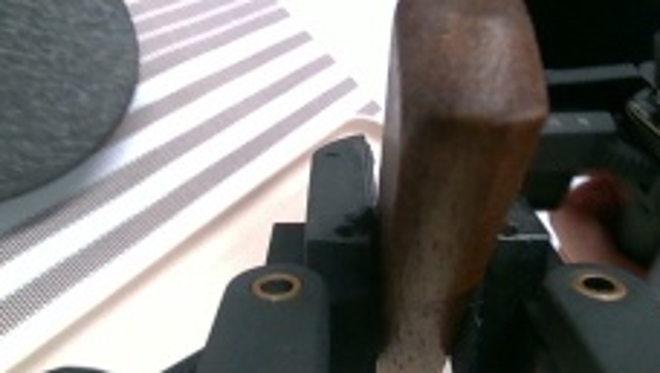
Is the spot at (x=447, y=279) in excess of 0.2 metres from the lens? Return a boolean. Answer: false
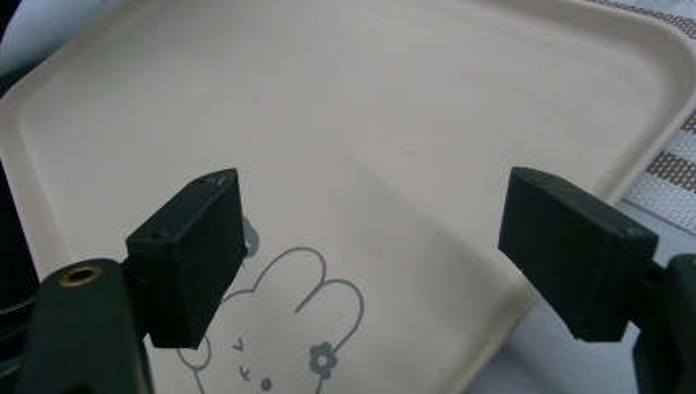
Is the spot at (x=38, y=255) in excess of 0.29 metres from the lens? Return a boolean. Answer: false
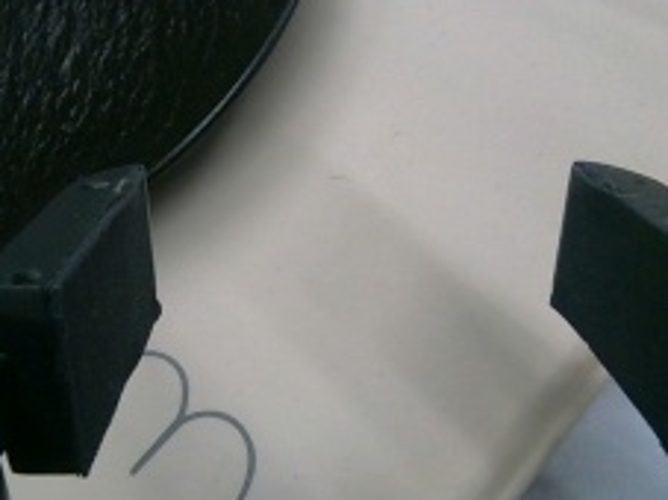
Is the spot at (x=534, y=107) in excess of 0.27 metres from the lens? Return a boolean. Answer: false
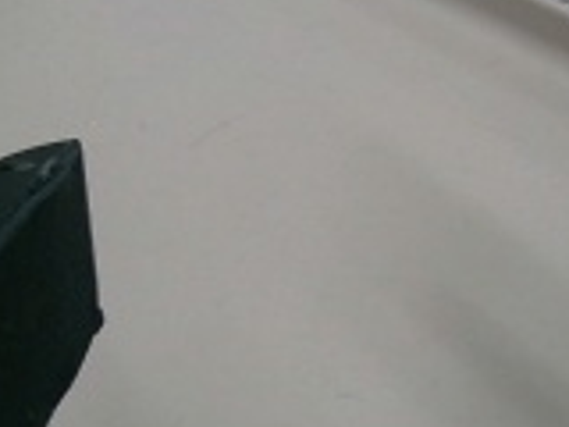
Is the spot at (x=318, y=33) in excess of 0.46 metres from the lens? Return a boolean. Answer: false
